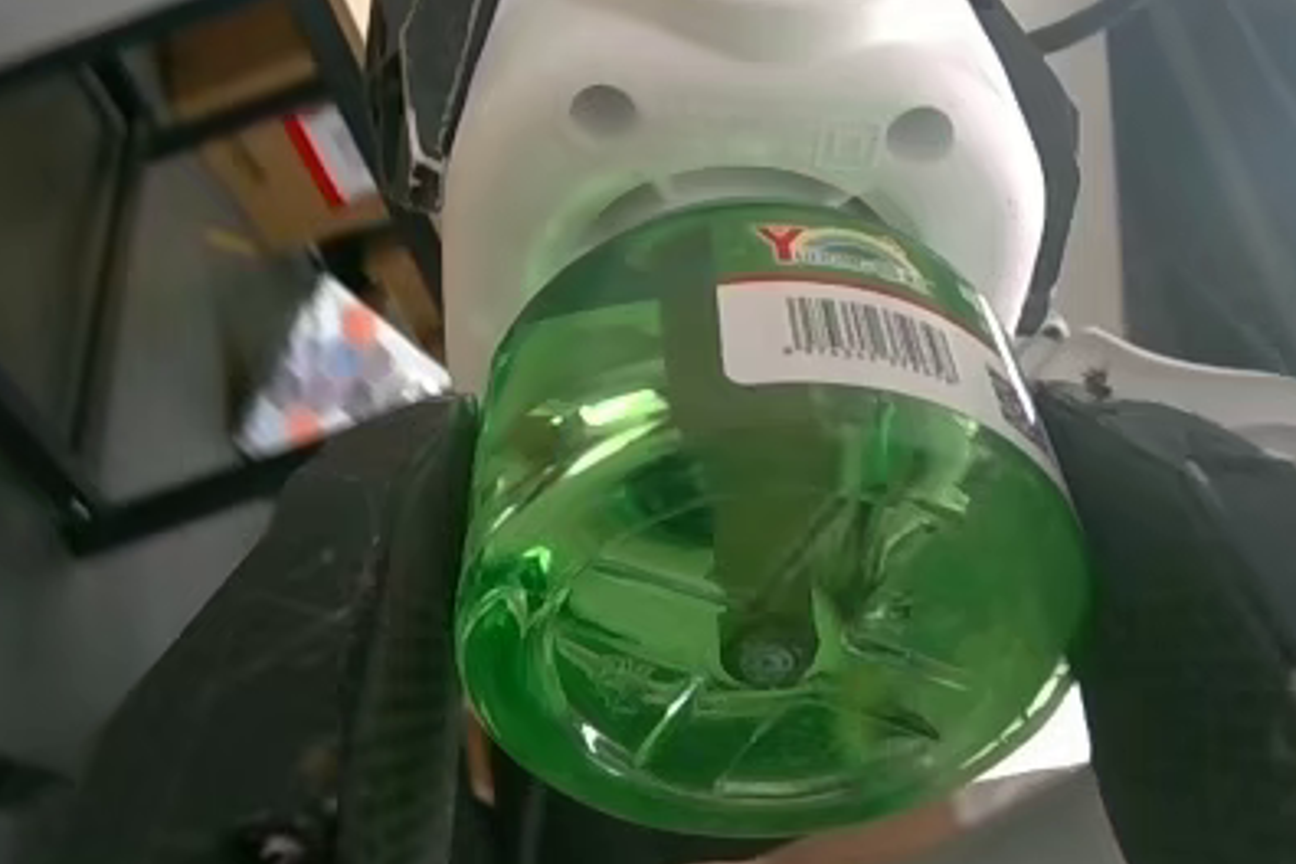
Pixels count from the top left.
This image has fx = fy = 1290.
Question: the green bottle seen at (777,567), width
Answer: 38 millimetres

